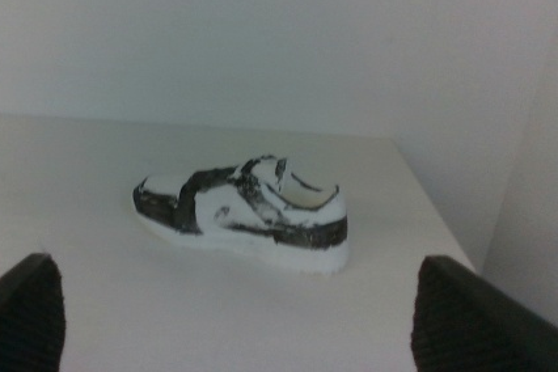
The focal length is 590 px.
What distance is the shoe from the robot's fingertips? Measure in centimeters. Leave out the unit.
30
